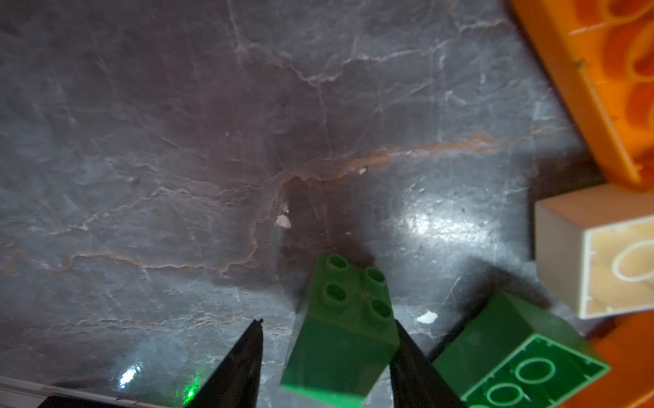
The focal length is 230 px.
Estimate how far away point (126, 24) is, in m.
0.075
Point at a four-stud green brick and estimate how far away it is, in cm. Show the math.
Pixel: (345, 328)
Edges: (303, 321), (397, 349)
Apparent size = √((397 - 303)² + (349 - 321)²) = 98 px
Real size ≈ 3.2 cm
Distance from the camera = focal length × real size / apparent size = 230 × 3.2 / 98 = 7.5 cm
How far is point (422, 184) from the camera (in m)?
0.085
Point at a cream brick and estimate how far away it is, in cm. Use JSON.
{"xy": [594, 254], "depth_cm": 6.6}
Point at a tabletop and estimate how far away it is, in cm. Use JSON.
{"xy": [176, 141], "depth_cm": 8.8}
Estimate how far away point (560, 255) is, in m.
0.075
